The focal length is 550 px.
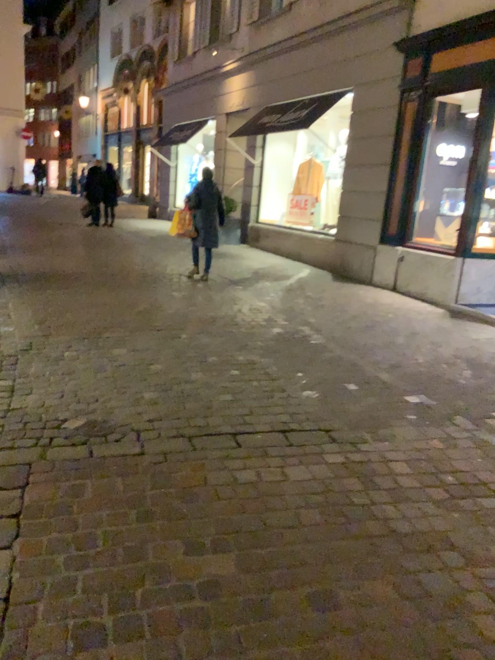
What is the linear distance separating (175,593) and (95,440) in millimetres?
1140

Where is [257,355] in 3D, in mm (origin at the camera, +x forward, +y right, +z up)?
(4289, 88, -258)

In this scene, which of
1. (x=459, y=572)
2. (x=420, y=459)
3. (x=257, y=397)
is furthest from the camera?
(x=257, y=397)

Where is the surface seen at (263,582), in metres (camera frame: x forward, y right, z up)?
(1.87, 0.06, -0.88)

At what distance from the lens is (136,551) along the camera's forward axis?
1964 millimetres

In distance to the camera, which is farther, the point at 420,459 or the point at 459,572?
the point at 420,459

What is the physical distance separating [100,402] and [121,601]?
63.3 inches

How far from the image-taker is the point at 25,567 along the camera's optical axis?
6.10ft

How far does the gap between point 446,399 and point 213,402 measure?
1.64 metres

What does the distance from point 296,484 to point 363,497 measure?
301 mm

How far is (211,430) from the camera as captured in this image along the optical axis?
299 cm

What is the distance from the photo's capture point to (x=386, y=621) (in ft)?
5.73

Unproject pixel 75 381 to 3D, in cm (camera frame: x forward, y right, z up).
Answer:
(349, -109, -37)

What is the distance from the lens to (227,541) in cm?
206

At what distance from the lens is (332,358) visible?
14.5 feet

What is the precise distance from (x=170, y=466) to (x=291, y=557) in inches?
30.9

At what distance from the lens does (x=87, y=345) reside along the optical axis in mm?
4176

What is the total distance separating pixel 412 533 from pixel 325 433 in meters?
0.91

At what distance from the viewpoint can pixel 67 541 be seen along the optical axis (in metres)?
1.99

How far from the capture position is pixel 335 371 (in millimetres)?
4121

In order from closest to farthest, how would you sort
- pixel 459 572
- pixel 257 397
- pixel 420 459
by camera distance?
pixel 459 572 → pixel 420 459 → pixel 257 397

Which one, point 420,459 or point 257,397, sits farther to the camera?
point 257,397
